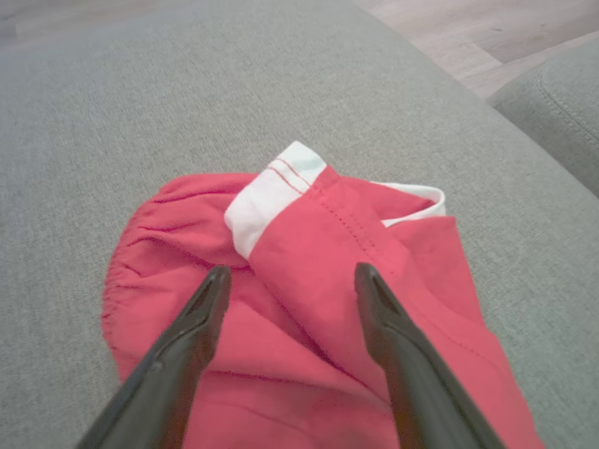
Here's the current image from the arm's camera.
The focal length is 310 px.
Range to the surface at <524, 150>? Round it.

That's 24 cm.

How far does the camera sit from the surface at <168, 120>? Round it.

About 21 cm.

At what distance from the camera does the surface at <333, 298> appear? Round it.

Its depth is about 11 cm.

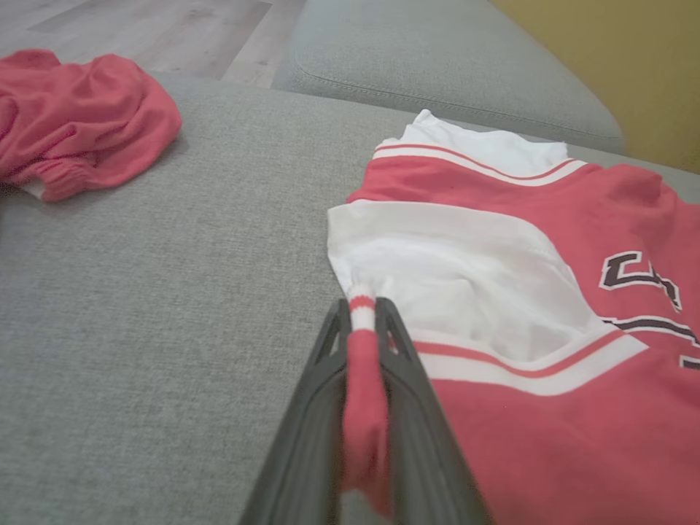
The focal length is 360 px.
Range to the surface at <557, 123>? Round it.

That's 51 cm.

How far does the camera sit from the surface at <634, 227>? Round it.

About 20 cm.

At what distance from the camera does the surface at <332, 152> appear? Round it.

Its depth is about 25 cm.

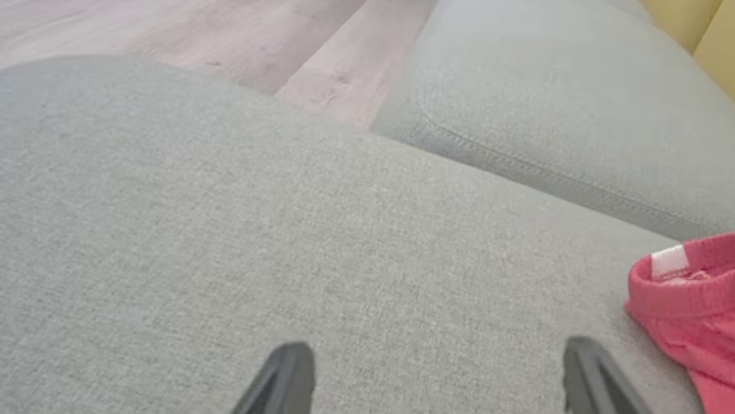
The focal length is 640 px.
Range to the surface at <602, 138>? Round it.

That's 65 cm.

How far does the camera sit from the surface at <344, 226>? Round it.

About 32 cm.

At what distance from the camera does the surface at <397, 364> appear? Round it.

Its depth is about 25 cm.

